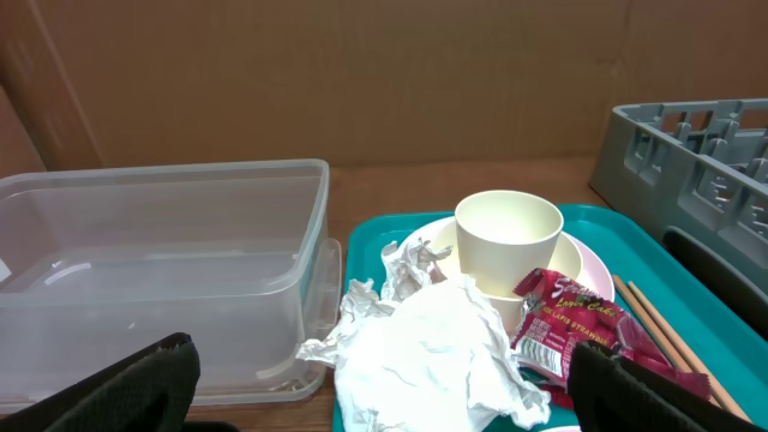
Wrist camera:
Question: Of left or right, which half of the picture lacks the white cup @ (510, 221)?
Answer: Left

Question: Should a person facing the camera turn right to look at the white cup @ (510, 221)?
Answer: No

